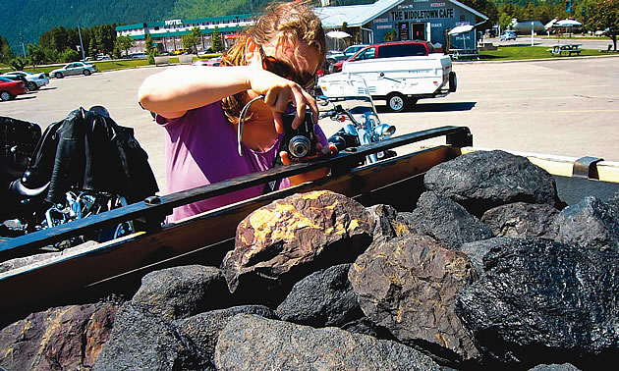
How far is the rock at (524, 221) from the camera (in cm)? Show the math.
Endpoints: (480, 219), (554, 219)
Physical size ≈ 29.3 cm
Size in pixels = 554 - 480 = 74 px
Focal length ≈ 520 px
Distance = focal length · physical size / size in pixels = 520 · 29.3 / 74 = 205.9 cm
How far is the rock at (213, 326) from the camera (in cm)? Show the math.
Endpoints: (200, 351), (269, 307)
Physical size ≈ 22.5 cm
Size in pixels = √((269 - 200)² + (351 - 307)²) = 82 px
Distance = focal length · physical size / size in pixels = 520 · 22.5 / 82 = 142.7 cm
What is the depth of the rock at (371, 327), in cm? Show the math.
Endpoints: (340, 326), (395, 339)
Physical size ≈ 16.9 cm
Size in pixels = √((395 - 340)² + (339 - 326)²) = 57 px
Distance = focal length · physical size / size in pixels = 520 · 16.9 / 57 = 154.2 cm
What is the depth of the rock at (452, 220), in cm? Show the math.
Endpoints: (420, 195), (492, 237)
Physical size ≈ 32.3 cm
Size in pixels = √((492 - 420)² + (237 - 195)²) = 83 px
Distance = focal length · physical size / size in pixels = 520 · 32.3 / 83 = 202.4 cm
